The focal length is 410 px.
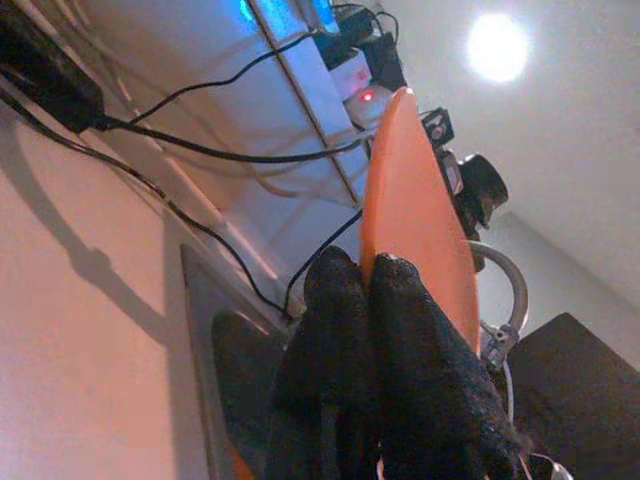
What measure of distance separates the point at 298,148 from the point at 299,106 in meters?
0.05

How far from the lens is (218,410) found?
1.020 ft

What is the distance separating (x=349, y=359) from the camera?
63mm

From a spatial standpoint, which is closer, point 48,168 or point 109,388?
point 109,388

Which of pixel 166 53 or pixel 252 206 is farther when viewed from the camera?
pixel 252 206

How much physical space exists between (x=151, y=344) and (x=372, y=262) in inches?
9.35

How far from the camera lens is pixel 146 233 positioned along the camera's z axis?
0.38m

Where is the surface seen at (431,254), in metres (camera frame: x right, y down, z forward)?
(0.051, 0.005, 0.191)

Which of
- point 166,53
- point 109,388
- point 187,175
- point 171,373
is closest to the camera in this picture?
point 109,388

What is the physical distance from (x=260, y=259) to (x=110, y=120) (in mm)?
287

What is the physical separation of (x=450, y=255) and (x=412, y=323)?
15.4 cm

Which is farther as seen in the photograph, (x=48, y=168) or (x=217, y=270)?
(x=217, y=270)

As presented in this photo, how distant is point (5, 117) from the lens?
27.5cm

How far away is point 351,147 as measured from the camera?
1.523 ft

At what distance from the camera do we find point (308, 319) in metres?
0.07

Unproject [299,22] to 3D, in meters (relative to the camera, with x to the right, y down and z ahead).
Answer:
(-0.023, -0.219, 0.397)

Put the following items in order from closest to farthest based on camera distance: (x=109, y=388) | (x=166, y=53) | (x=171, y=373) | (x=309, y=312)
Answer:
(x=309, y=312), (x=109, y=388), (x=171, y=373), (x=166, y=53)

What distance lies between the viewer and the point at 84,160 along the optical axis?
1.130 feet

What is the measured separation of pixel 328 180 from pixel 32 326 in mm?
397

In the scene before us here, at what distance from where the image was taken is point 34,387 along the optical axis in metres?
0.18

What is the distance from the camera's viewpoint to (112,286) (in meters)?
0.28

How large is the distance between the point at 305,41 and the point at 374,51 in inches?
5.64

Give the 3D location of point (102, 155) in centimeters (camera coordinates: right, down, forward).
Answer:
(-20.4, -8.2, 37.2)
